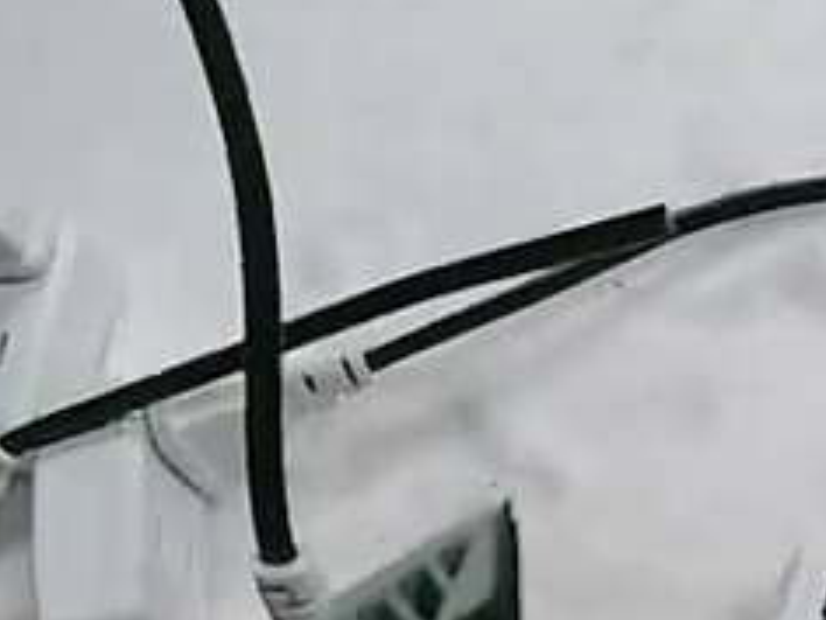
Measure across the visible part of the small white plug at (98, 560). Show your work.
Physical size ≈ 2.9 cm
Edges: (33, 560), (204, 560)
Apparent size = 204 − 33 = 171 px
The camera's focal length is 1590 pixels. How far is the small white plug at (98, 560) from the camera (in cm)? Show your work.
Depth = focal length × physical size ÷ apparent size = 1590 × 2.9 ÷ 171 = 27.0 cm
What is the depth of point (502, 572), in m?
0.120
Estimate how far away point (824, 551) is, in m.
0.252
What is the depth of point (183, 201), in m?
0.303
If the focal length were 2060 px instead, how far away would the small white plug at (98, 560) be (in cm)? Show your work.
Depth = focal length × physical size ÷ apparent size = 2060 × 2.9 ÷ 171 = 34.9 cm
